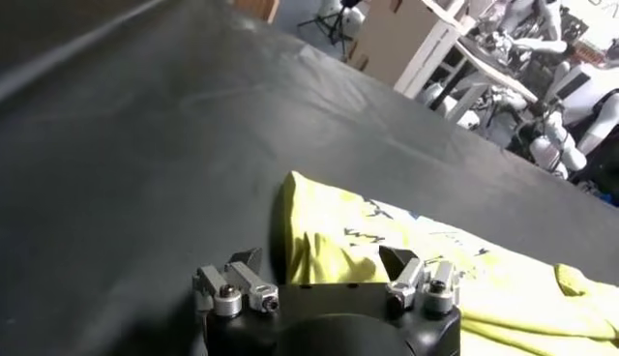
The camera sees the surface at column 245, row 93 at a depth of 365 mm.
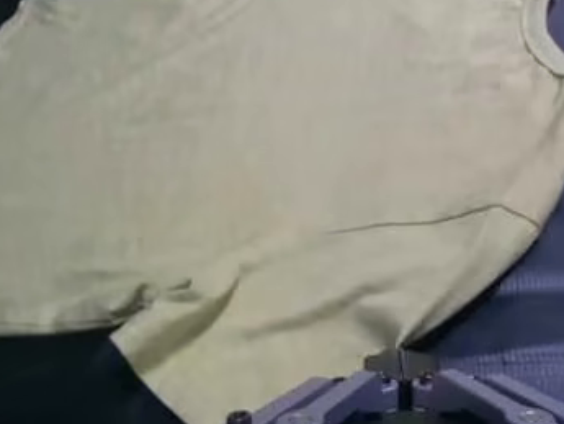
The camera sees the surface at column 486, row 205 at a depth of 283 mm.
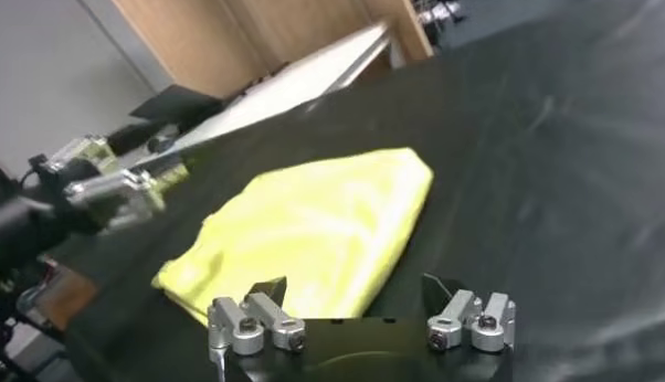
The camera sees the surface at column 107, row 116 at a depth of 2885 mm.
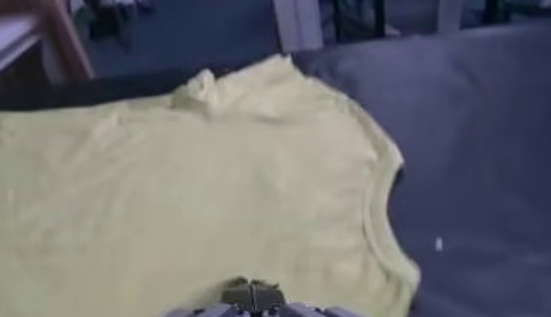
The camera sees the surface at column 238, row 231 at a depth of 384 mm.
